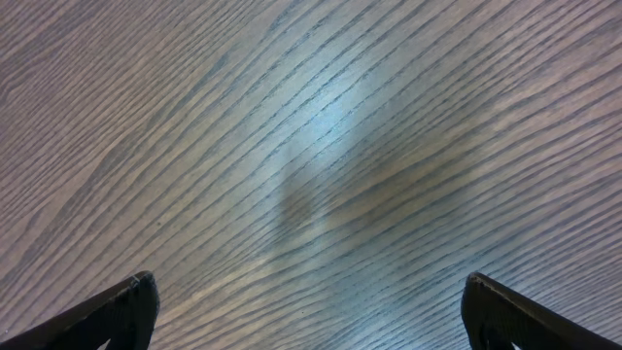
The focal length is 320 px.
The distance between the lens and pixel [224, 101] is 20.5 centimeters.
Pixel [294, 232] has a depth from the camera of 20.7 centimeters.
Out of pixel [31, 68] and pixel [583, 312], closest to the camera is pixel [583, 312].
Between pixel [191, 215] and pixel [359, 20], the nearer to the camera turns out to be pixel [359, 20].
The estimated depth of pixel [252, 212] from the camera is 21.1 centimeters.
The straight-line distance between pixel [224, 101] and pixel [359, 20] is 9.7 centimeters.
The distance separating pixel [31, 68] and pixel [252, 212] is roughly 19.3 centimeters.
